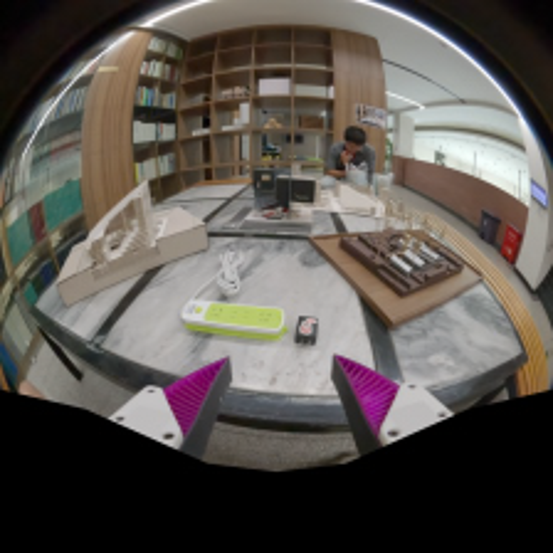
Checking: how far is the spot at column 388, row 312 from my camera right now? Measure in feet.
Answer:
1.4
Given 10 ft, is the spot at column 430, row 191 nearer the camera than that? Reply YES or NO.
Answer:
NO
Estimate the extra distance from the camera to the spot at column 230, row 141 compared with the spot at column 351, row 211. Measure in feet.
Answer:
6.9
Need the closer of the spot at column 129, row 240 and the spot at column 415, row 174 to the camera.
Answer:
spot at column 129, row 240
